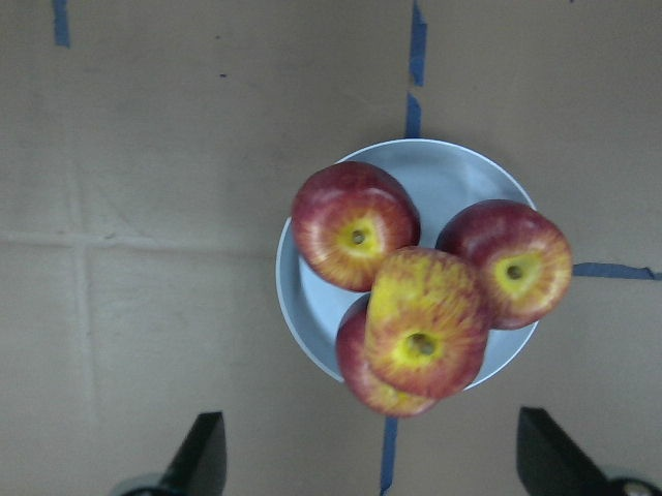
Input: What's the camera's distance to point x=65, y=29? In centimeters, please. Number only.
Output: 31
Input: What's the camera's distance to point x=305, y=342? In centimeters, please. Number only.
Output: 34
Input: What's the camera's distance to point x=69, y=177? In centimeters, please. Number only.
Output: 34
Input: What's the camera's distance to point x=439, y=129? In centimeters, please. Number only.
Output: 32
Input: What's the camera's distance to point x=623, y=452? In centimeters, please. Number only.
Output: 37
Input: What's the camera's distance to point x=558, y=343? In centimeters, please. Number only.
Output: 35
